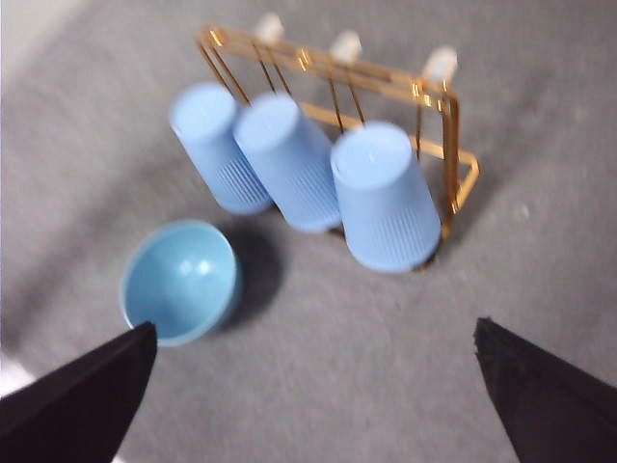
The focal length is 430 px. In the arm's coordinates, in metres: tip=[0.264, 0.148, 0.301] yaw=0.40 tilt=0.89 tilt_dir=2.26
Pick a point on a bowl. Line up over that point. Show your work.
Bowl: at (180, 284)
Spot straight below the gripper: (426, 412)
Offset right in the picture ≈ -0.237 m
Offset up in the picture ≈ 0.126 m
Picture right, in the arm's axes = (cos(yaw), sin(yaw)) = (cos(0.40), sin(0.40)) = (0.921, 0.389)
Picture up, in the arm's axes = (-sin(yaw), cos(yaw)) = (-0.389, 0.921)
Move = offset right × picture right + offset up × picture up = -0.237 × (0.921, 0.389) + 0.126 × (-0.389, 0.921) = (-0.267, 0.024) m
Goal = tip + move = (0.264, 0.148) + (-0.267, 0.024) = (-0.003, 0.172) m
Length of the move = √((-0.267)² + 0.024²) = 0.268 m
Lined up to begin with (within 0.02 m)? 0.268 ≥ 0.02, so no
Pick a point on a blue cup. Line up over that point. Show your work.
Blue cup: at (390, 217)
Spot straight below the gripper: (426, 412)
Offset right in the picture ≈ 0.001 m
Offset up in the picture ≈ 0.119 m
Picture right, in the arm's axes = (cos(yaw), sin(yaw)) = (cos(0.40), sin(0.40)) = (0.921, 0.389)
Picture up, in the arm's axes = (-sin(yaw), cos(yaw)) = (-0.389, 0.921)
Move = offset right × picture right + offset up × picture up = 0.001 × (0.921, 0.389) + 0.119 × (-0.389, 0.921) = (-0.045, 0.110) m
Goal = tip + move = (0.264, 0.148) + (-0.045, 0.110) = (0.219, 0.258) m
Length of the move = √((-0.045)² + 0.110²) = 0.119 m
Lined up to begin with (within 0.02 m)? 0.119 ≥ 0.02, so no
